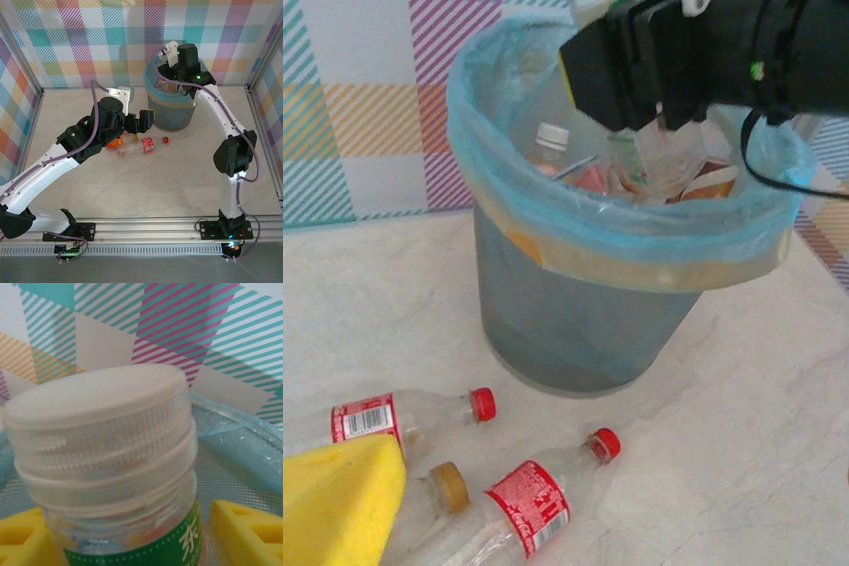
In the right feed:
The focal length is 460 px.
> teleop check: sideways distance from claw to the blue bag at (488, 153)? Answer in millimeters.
Best guess: 80mm to the left.
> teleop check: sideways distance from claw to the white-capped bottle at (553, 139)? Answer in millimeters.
Best guess: 66mm to the left.
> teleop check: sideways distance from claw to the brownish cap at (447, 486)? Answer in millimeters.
Best guess: 140mm to the left.
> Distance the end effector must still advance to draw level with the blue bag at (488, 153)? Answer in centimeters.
Roughly 21.4cm ahead of the tips.
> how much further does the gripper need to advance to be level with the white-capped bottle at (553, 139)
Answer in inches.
15.2in from the fingertips.
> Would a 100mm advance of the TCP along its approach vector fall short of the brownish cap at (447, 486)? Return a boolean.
true
